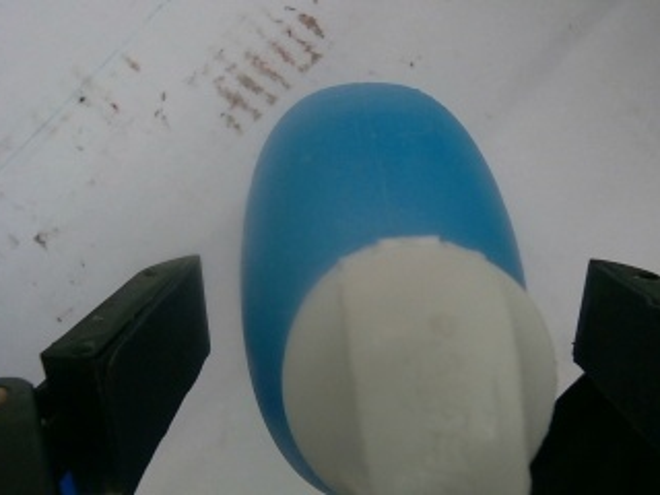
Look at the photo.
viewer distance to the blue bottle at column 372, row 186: 70 mm
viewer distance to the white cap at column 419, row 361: 45 mm
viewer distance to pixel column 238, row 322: 242 mm
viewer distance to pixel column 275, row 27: 236 mm
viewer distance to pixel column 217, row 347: 243 mm
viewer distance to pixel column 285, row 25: 236 mm
